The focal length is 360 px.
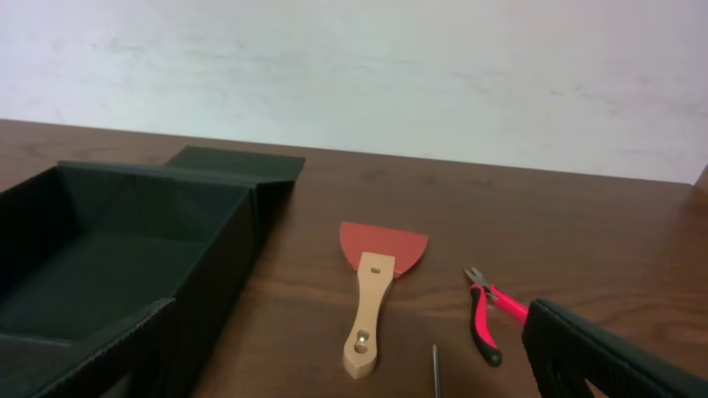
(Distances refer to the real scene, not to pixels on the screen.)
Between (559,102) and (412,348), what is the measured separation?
469 millimetres

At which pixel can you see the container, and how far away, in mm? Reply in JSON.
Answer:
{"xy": [227, 249], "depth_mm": 287}

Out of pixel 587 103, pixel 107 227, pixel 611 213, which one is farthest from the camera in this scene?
pixel 587 103

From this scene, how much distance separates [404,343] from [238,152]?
1.336ft

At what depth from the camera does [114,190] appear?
1.167ft

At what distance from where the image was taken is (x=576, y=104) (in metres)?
0.55

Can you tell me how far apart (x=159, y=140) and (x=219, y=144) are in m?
0.10

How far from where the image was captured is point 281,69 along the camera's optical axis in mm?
546

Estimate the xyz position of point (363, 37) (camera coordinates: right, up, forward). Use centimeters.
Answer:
(1.8, 23.3, 51.8)

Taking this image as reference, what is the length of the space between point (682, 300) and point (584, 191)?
227mm

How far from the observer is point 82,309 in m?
0.30

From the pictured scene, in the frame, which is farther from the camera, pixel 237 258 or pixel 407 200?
pixel 407 200

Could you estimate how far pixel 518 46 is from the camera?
1.695ft

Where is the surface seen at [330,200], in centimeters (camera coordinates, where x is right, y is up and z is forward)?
(-2.7, -0.4, 47.8)

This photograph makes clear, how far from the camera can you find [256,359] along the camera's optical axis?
0.887 ft

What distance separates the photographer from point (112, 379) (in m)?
0.07

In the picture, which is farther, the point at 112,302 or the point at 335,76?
the point at 335,76

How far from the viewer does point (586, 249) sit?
1.389 feet
